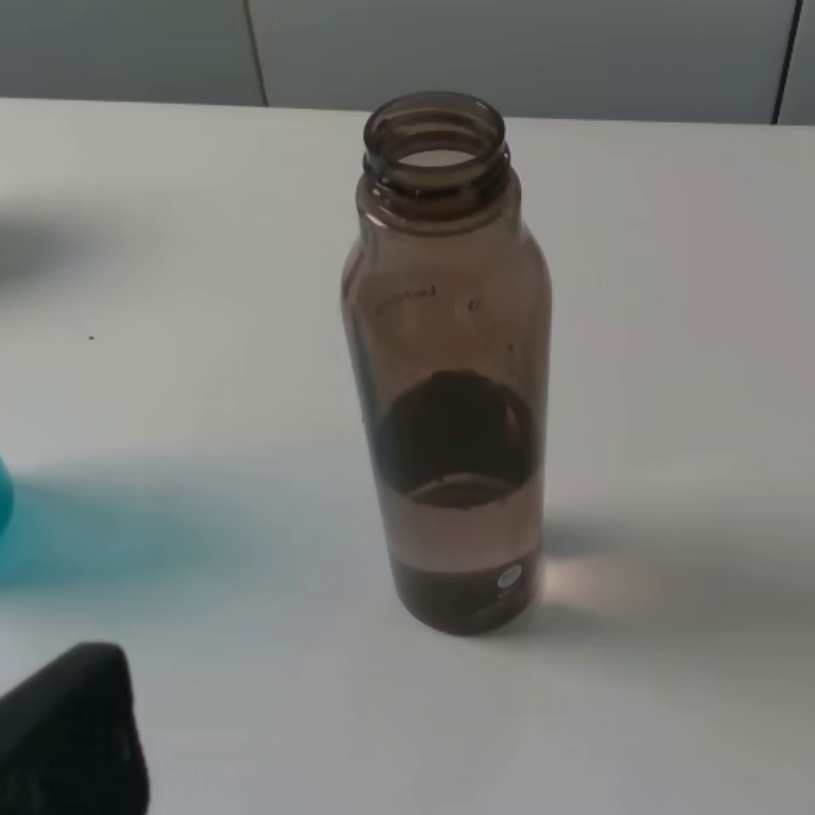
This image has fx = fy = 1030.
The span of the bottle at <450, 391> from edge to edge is 60 millimetres.
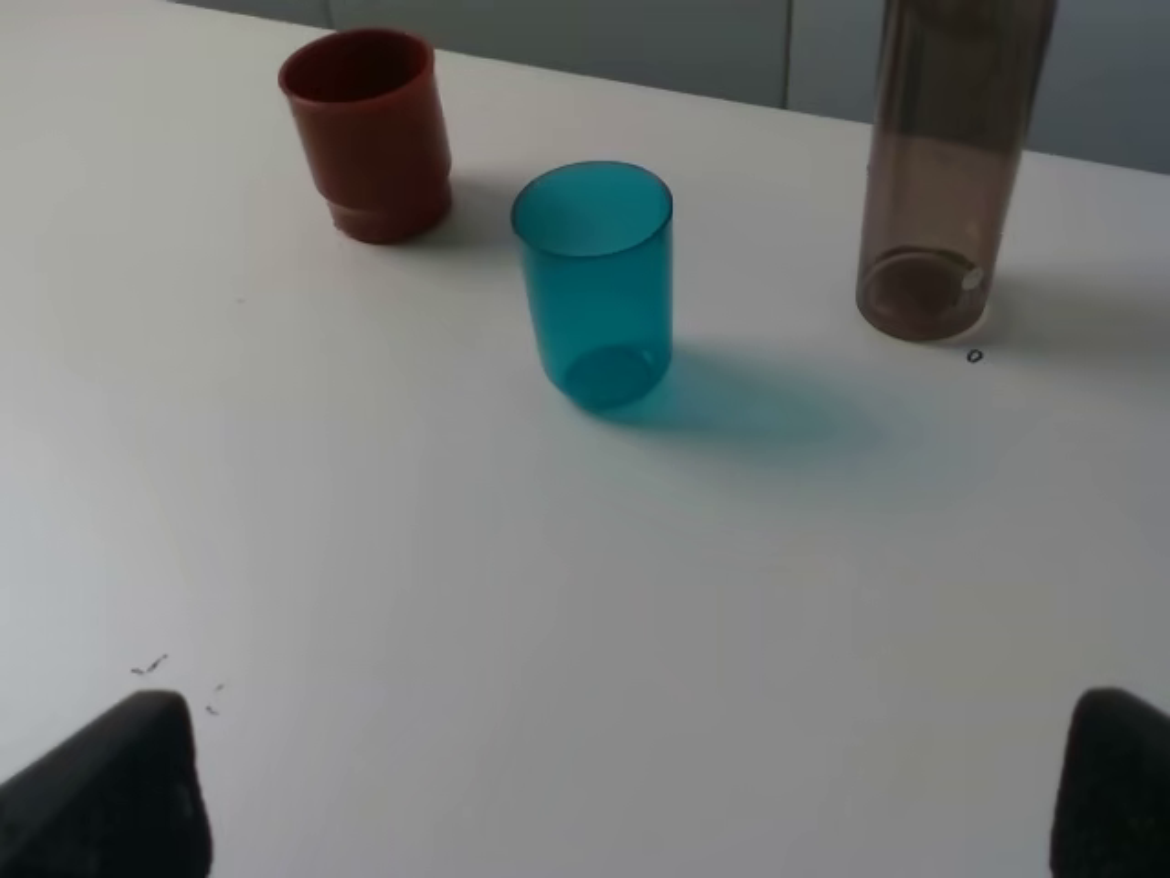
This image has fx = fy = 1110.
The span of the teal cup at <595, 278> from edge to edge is 53 millimetres.
